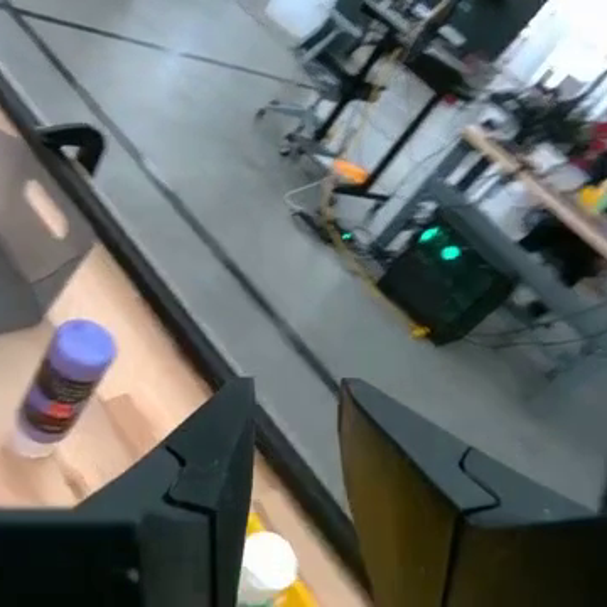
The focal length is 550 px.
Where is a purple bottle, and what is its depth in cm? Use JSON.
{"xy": [80, 356], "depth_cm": 28.2}
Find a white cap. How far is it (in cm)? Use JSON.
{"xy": [267, 575], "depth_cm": 24.8}
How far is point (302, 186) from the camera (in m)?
3.414
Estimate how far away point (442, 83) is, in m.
2.898
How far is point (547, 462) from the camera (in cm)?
257.6
